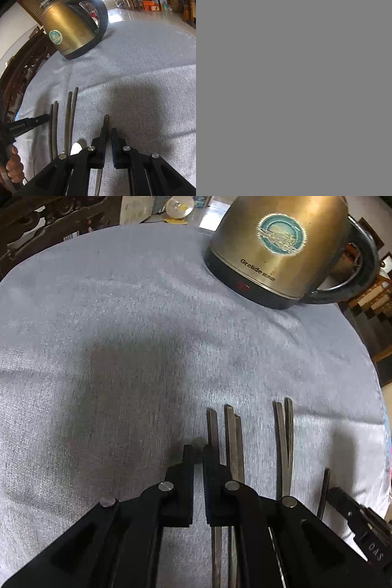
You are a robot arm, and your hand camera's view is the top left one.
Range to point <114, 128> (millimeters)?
It's roughly 117 mm from the lens.
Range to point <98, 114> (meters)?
It's about 0.145 m away.
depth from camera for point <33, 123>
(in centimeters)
Roughly 14.8 cm from the viewpoint.
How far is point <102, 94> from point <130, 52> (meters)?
Just about 0.114 m.
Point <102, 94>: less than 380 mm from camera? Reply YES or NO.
YES
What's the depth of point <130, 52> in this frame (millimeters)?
Close to 176 mm.
